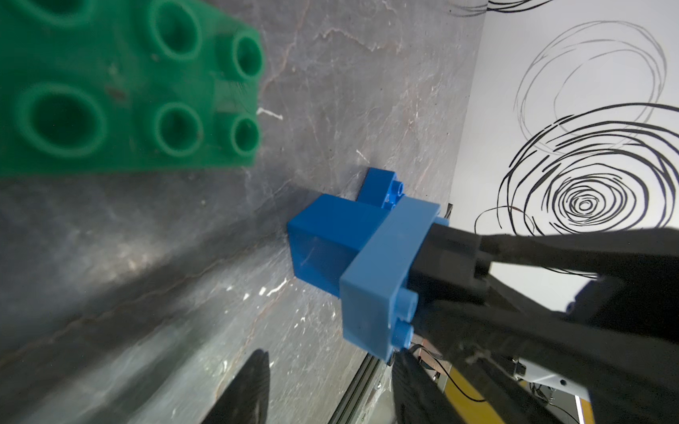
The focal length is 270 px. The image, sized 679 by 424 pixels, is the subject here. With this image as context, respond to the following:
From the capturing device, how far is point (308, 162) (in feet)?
0.413

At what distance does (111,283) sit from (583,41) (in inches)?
26.58

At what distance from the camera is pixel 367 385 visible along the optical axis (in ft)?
1.056

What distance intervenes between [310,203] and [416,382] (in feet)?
0.278

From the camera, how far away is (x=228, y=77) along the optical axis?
5.9cm

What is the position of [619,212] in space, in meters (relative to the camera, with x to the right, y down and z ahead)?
(0.520, 0.000, 0.516)

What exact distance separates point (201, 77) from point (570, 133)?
0.653 metres

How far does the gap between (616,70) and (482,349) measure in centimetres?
60.5

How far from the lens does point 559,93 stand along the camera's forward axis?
1.631 ft

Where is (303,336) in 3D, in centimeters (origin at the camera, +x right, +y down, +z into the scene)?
(-2.2, 7.0, 16.1)

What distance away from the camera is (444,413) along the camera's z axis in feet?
0.215

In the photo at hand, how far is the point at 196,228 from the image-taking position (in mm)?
83

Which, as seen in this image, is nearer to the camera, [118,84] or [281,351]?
[118,84]

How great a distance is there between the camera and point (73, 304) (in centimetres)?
6.0

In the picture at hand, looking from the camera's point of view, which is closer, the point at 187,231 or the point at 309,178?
the point at 187,231

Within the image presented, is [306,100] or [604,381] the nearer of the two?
[604,381]

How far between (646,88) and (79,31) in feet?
2.262

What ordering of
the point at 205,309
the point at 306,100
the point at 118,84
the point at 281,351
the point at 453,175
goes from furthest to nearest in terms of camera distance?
the point at 453,175
the point at 281,351
the point at 306,100
the point at 205,309
the point at 118,84

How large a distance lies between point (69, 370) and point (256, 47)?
85 mm

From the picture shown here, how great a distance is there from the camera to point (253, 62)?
0.203ft

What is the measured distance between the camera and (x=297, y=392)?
0.558ft

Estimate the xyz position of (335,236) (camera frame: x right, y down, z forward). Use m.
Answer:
(-0.002, 0.010, 0.114)

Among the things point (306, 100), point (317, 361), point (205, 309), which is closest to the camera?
point (205, 309)
